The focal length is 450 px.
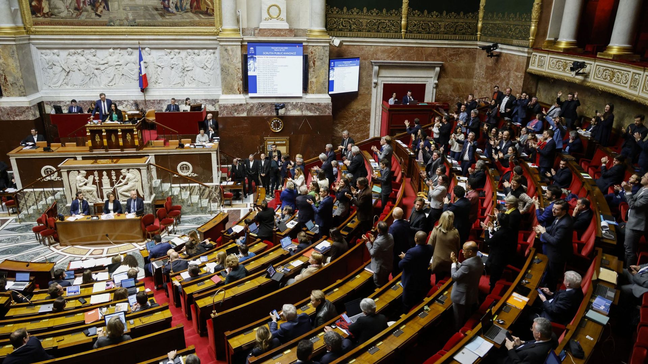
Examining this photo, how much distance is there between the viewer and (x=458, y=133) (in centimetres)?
1051

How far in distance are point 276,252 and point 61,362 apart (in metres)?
3.62

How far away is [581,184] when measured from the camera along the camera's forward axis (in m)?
7.80

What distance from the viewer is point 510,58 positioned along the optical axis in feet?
47.1

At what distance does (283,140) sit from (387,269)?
9.72 m

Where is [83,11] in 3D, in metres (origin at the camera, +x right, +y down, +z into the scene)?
(-7.65, -5.41, 14.43)

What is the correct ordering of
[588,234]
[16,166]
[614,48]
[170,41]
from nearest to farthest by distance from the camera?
[588,234]
[614,48]
[16,166]
[170,41]

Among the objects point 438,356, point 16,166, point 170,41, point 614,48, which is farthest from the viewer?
point 170,41

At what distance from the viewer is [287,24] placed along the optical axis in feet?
48.2

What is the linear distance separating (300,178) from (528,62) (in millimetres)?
7956

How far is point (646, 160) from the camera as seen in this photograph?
7848 millimetres

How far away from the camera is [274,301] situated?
21.2 feet

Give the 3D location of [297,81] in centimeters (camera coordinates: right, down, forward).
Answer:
(-88, -331, 1494)

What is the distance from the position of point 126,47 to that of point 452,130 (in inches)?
423

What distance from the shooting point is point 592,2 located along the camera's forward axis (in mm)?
13797

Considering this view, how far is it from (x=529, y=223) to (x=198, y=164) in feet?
30.2

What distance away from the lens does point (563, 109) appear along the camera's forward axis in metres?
10.8

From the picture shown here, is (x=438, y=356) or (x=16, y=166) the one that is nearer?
(x=438, y=356)

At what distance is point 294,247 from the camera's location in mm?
8039

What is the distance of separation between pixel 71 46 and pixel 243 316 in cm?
1259

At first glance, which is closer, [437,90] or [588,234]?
[588,234]

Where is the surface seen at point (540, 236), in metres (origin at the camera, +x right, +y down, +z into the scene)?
(2.79, 0.70, 5.85)
